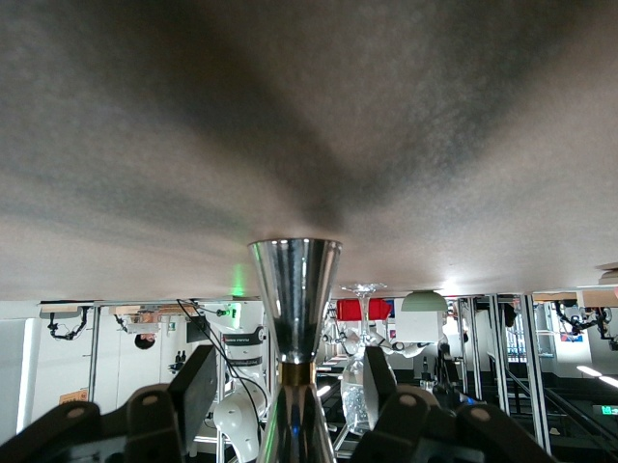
Alignment to the shiny metal cup at (296, 267), two components please: lateral and vertical.
A: right by 0.2 in / down by 2.0 in
B: right by 0.2 in / up by 2.0 in
B

